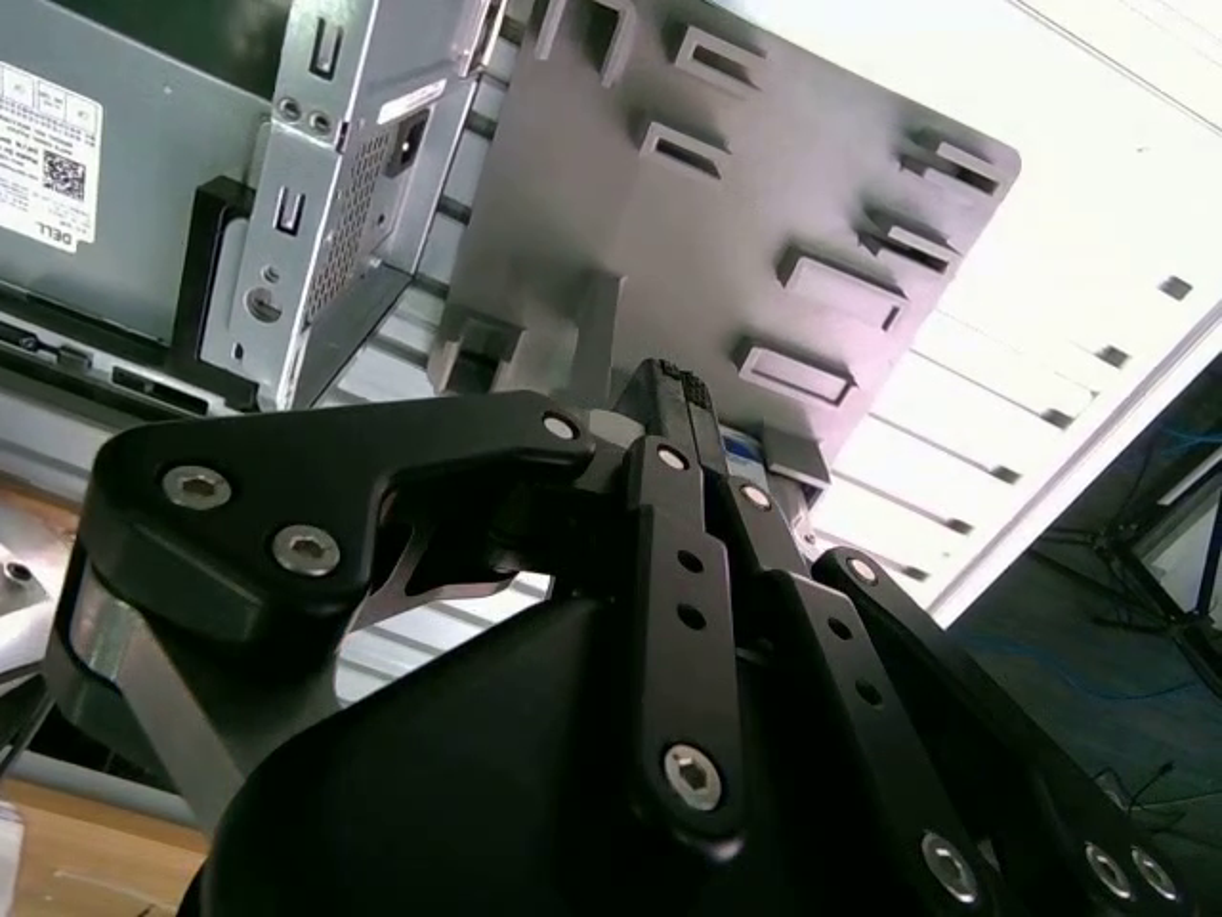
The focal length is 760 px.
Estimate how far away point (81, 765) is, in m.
0.846
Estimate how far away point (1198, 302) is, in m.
0.359
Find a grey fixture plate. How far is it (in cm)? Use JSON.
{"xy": [774, 205], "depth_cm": 33.5}
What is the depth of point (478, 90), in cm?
32.2
